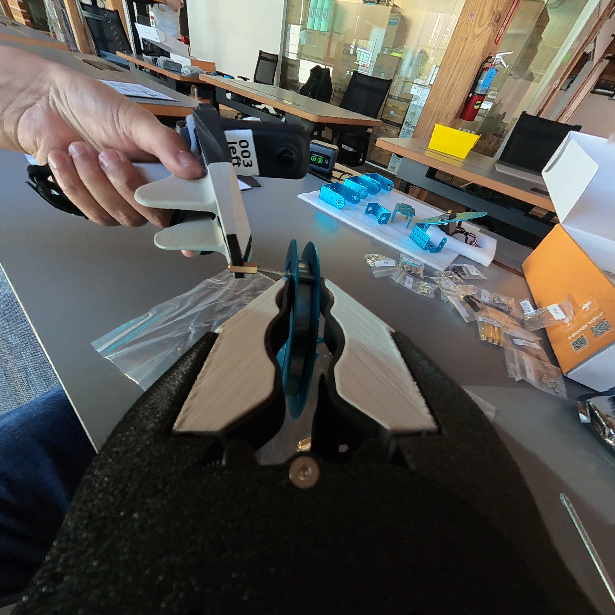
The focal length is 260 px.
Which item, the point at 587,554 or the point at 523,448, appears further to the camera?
the point at 523,448

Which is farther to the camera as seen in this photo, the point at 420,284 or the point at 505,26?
the point at 505,26

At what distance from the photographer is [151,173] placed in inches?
7.21

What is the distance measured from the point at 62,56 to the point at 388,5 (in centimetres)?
400.8

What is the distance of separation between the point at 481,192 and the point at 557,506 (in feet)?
4.397

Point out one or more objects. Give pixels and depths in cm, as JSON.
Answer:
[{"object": "blue wheel", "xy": [301, 319], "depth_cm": 12.8}, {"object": "red fire extinguisher", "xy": [476, 96], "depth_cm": 199.0}, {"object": "brass standoff", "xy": [242, 267], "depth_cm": 14.3}, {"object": "wooden pillar", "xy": [449, 66], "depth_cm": 196.0}]

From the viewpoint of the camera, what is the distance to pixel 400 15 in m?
3.254

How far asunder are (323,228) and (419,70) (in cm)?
435.6

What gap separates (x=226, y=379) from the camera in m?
0.076

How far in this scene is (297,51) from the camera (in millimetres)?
4195

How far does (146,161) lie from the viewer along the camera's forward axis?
0.626 ft

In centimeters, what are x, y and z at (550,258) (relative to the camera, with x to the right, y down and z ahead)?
(38.3, -7.8, 40.7)

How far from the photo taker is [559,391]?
0.268 metres

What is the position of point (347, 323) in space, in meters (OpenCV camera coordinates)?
(0.015, 0.006, 0.099)

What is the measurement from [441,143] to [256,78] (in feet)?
15.293

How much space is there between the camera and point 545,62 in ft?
12.248

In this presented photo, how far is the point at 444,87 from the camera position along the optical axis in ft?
6.663

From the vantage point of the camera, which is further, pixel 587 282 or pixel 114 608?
pixel 587 282
